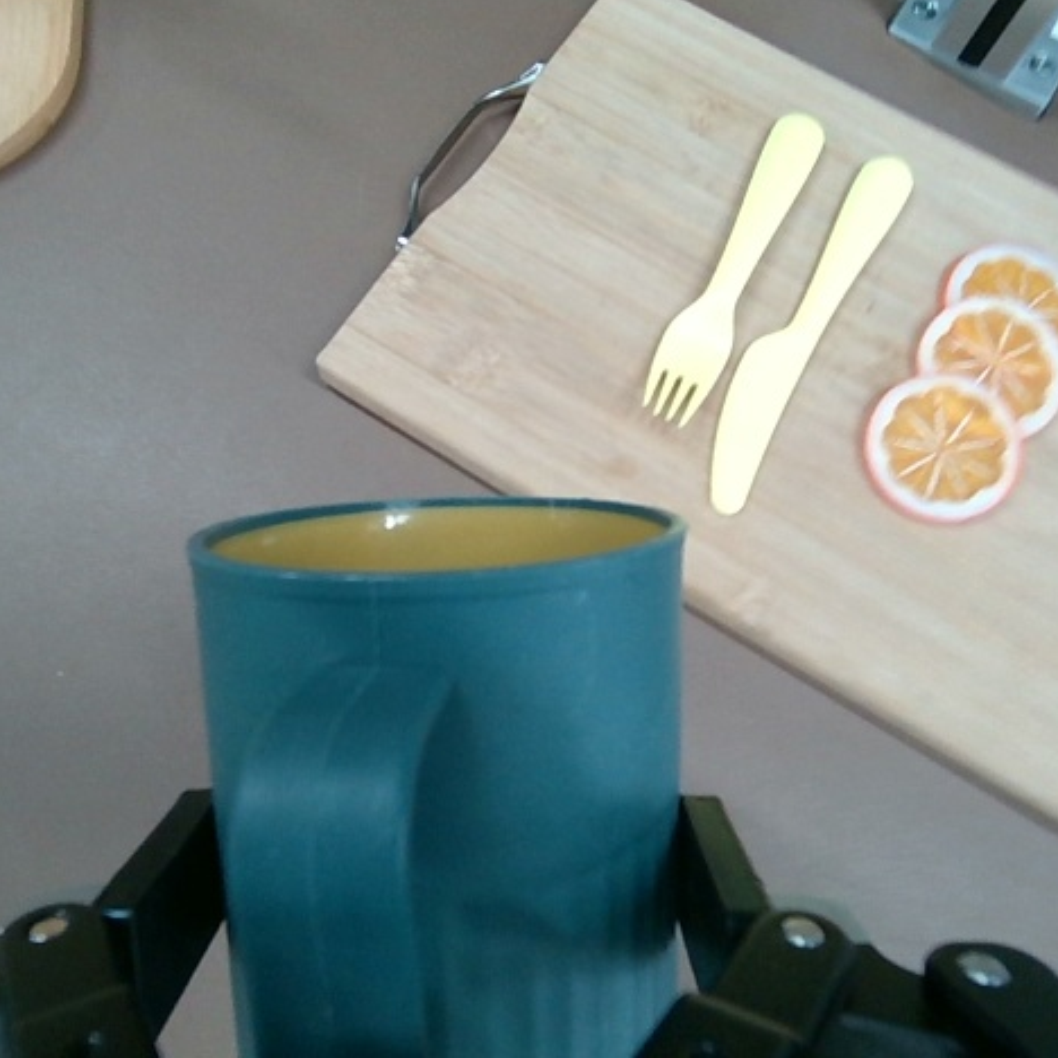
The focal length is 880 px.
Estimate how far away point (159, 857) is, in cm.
12.8
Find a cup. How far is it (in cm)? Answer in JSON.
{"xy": [441, 679], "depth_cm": 10.1}
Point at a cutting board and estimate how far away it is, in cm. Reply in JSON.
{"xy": [1013, 638], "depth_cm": 31.2}
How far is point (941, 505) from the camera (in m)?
0.321
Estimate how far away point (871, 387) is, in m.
0.338
